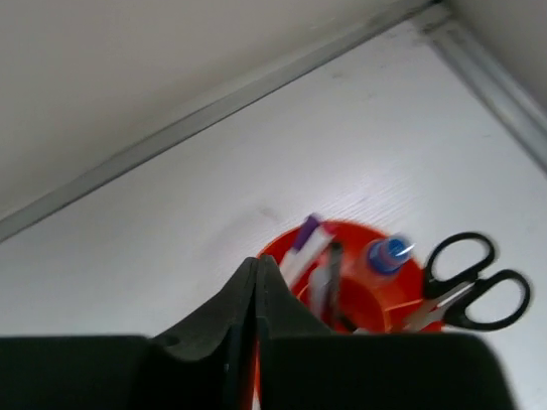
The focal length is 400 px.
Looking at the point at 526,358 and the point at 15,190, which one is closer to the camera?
the point at 526,358

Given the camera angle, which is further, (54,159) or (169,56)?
(54,159)

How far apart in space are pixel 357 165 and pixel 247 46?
167 mm

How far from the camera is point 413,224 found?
39.3 centimetres

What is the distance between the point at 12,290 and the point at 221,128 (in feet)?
0.877

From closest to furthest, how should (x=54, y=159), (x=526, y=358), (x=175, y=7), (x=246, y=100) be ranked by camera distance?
1. (x=175, y=7)
2. (x=526, y=358)
3. (x=54, y=159)
4. (x=246, y=100)

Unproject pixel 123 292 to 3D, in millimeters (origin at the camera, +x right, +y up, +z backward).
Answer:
(-146, -85, -385)

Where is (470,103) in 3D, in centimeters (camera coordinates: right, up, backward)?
(21.5, 11.1, -43.3)

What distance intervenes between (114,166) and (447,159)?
0.353m

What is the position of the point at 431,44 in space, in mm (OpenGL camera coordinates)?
(182, 185, -460)

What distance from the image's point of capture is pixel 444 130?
424mm

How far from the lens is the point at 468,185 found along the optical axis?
15.88 inches

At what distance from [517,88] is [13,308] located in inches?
23.21

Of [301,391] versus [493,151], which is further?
[493,151]

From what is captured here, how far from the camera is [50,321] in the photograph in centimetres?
38.0

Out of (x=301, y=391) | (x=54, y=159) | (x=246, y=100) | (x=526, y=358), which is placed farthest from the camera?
(x=246, y=100)

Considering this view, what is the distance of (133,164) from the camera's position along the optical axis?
0.429m

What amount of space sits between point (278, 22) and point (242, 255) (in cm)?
23.7

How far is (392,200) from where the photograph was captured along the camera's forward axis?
0.402m

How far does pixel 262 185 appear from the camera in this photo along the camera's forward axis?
413 mm

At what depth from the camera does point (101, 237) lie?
40.4cm

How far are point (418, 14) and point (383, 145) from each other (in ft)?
0.628

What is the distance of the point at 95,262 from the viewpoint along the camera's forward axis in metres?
0.396
